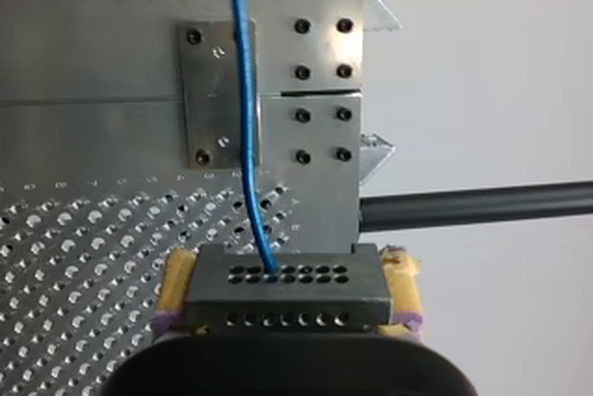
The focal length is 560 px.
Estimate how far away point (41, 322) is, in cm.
40.6
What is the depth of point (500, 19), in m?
0.423
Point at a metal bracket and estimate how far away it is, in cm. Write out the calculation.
Location: (205, 38)
Edge pixels: (204, 23), (218, 167)
Apparent size = √((218 − 204)² + (167 − 23)²) = 145 px
True size ≈ 9.6 cm
Distance = focal length × true size ÷ apparent size = 560 × 9.6 ÷ 145 = 37.1 cm
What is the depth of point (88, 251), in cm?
39.7
